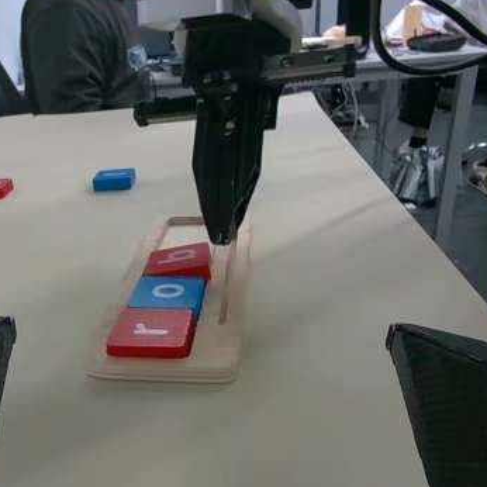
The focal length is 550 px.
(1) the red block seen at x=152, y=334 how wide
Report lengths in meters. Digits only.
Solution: 0.031
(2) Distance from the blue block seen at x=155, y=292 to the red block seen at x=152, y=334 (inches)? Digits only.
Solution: 1.1
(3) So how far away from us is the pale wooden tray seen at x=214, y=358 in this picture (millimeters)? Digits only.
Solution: 196
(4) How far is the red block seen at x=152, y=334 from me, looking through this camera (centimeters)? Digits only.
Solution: 20.2
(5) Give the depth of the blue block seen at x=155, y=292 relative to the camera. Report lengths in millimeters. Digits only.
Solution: 225
